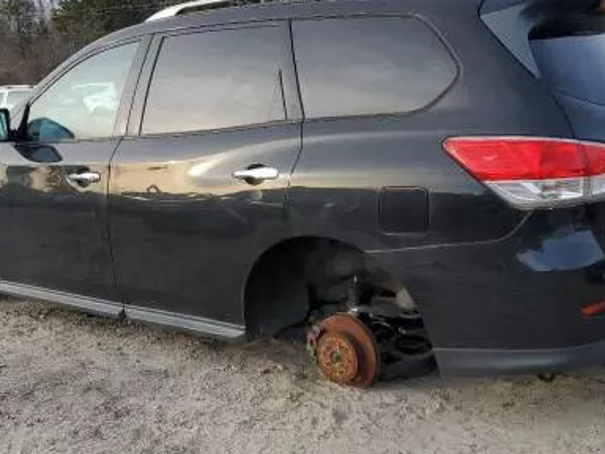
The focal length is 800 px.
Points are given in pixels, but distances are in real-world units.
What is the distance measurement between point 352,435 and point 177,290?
1195mm

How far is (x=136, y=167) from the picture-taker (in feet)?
13.1

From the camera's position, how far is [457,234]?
118 inches

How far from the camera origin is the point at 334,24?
3.49m

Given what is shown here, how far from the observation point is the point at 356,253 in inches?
138

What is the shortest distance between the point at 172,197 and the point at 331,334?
1007 mm

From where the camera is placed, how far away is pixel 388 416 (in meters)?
3.44

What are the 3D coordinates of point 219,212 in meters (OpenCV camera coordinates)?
(-0.38, -0.07, 3.66)

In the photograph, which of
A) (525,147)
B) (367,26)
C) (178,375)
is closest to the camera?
(525,147)

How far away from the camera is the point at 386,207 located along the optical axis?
3145 millimetres

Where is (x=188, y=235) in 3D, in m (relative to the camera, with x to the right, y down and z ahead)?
(-0.54, 0.04, 3.82)

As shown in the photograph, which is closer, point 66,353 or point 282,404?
point 282,404

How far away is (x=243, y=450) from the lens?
128 inches

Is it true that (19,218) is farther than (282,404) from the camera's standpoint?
Yes

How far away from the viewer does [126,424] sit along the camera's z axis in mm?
3558

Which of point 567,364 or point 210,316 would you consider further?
point 210,316

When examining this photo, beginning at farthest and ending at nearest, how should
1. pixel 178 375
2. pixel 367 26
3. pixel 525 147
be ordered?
pixel 178 375 > pixel 367 26 > pixel 525 147

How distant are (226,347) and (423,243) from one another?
1.73 metres

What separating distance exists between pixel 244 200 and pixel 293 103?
0.48m

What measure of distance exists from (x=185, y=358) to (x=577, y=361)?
214 centimetres

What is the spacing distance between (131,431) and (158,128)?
1.47 meters

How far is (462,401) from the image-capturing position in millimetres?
3562

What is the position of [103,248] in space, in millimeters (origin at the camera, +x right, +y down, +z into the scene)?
(-1048, 112, 4224)
